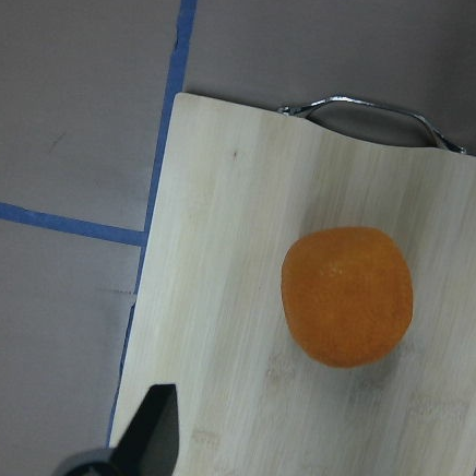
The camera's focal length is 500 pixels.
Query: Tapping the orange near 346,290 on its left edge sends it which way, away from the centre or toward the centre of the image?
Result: Away from the centre
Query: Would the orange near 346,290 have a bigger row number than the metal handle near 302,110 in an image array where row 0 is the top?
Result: Yes
